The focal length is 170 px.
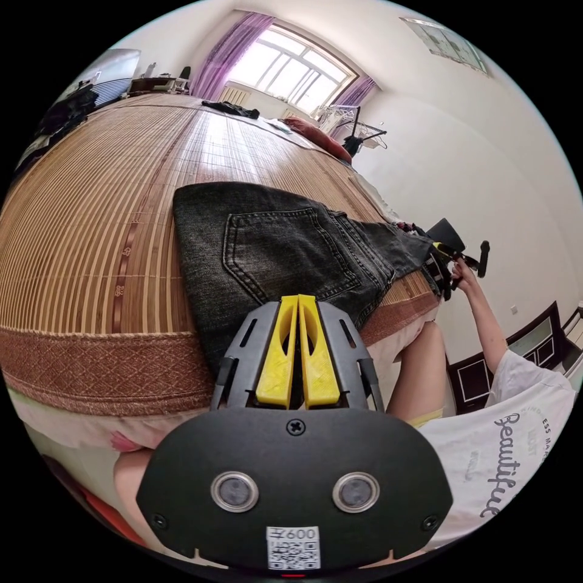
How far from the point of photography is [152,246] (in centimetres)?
22.5

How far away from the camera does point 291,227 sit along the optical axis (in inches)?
15.26

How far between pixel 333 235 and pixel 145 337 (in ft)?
1.565

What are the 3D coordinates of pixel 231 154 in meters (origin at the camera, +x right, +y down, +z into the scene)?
(-0.255, -0.577, 0.522)

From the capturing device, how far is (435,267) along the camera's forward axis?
108.3 centimetres

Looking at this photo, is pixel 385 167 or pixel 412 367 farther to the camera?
pixel 385 167

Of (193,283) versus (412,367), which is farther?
(412,367)

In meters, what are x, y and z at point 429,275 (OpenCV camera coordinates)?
(1.064, -0.176, 1.100)

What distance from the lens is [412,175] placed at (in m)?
3.133

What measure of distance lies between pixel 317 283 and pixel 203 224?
25.6 cm

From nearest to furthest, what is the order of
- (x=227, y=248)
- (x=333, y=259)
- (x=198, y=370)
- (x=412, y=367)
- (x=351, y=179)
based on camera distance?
(x=198, y=370) < (x=227, y=248) < (x=333, y=259) < (x=412, y=367) < (x=351, y=179)

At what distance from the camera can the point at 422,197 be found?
10.233 ft

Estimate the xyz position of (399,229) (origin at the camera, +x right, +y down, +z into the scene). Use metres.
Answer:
(0.819, -0.529, 1.131)

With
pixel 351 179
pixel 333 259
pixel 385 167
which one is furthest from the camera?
pixel 385 167

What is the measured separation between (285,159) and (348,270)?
835mm

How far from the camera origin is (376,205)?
1254mm

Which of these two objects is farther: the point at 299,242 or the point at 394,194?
the point at 394,194

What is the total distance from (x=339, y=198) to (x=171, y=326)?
1.023 m

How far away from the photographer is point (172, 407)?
15.3 centimetres

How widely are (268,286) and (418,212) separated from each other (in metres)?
4.850

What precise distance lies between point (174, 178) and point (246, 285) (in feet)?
1.240

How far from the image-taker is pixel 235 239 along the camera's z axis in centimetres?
29.4

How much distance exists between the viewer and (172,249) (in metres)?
0.247
